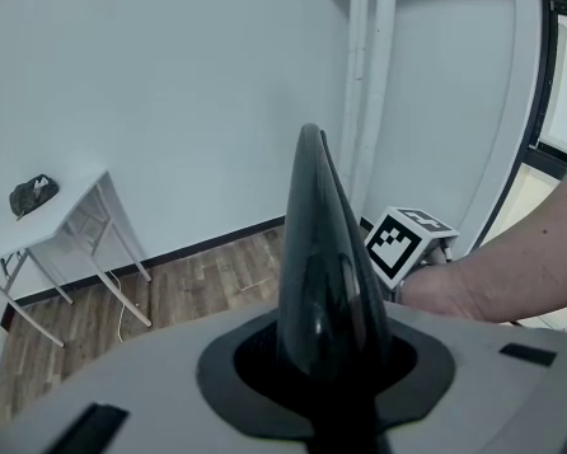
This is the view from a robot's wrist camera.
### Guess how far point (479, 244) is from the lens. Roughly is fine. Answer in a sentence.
The distance between the camera and point (479, 244) comes out to 0.89 m.

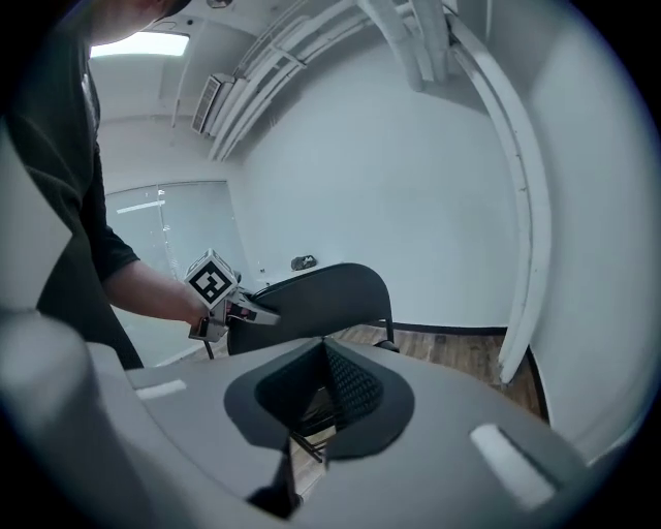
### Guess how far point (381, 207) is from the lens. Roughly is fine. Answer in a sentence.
The distance between the camera and point (381, 207) comes out to 1.22 m.

